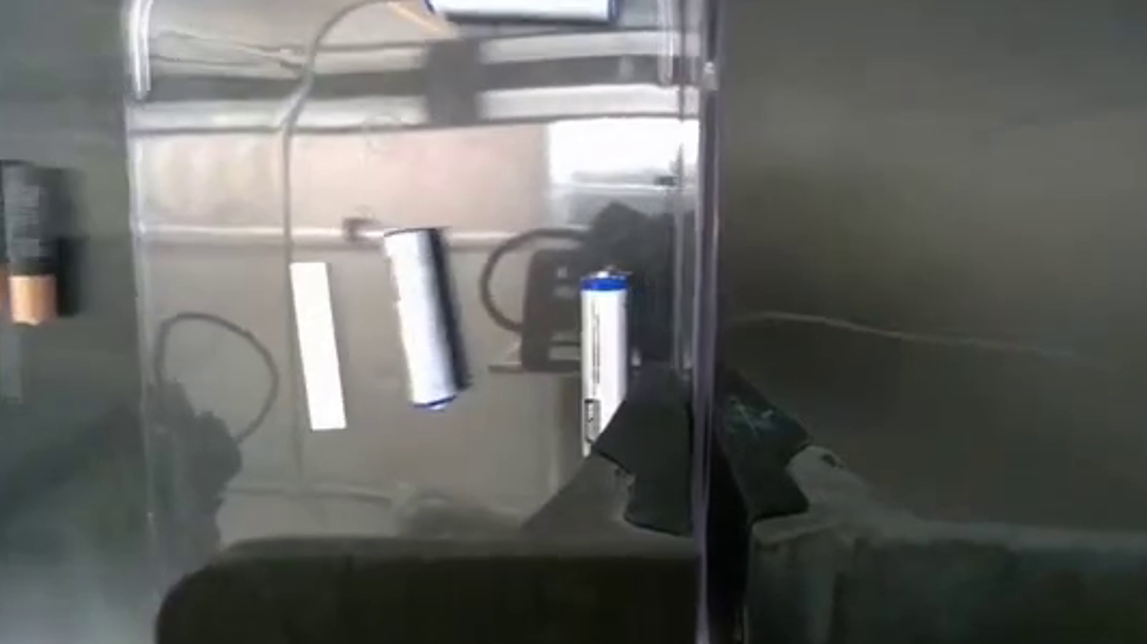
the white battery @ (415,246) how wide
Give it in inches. Approx. 0.5 in
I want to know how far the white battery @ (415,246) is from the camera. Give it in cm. Approx. 16.2 cm
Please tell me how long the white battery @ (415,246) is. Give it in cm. Approx. 4.2 cm
